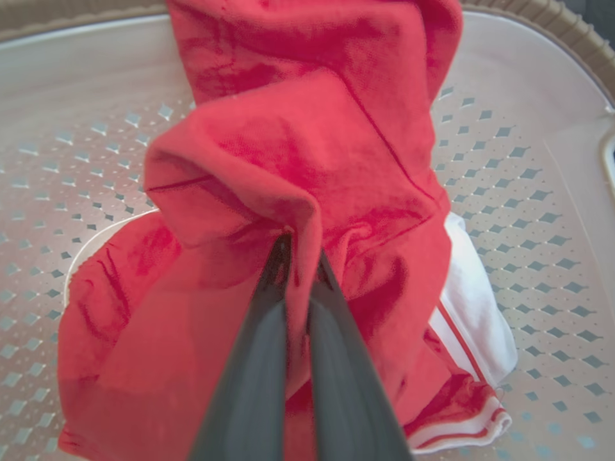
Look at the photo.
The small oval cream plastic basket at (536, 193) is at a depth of 158 mm.
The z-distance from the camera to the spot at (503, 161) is 164 mm.
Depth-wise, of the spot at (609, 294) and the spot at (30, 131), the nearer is the spot at (30, 131).
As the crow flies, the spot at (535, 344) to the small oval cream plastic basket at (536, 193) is 86 mm.
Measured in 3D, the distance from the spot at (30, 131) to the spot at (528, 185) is 219 mm.
